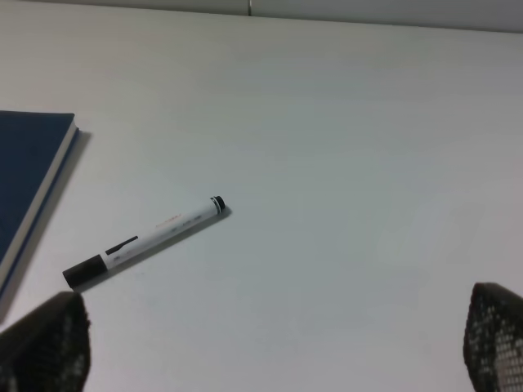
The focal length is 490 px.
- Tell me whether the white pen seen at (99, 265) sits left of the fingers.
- Yes
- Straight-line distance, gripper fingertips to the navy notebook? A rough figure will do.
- 43 cm
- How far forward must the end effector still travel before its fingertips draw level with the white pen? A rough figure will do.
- 25 cm
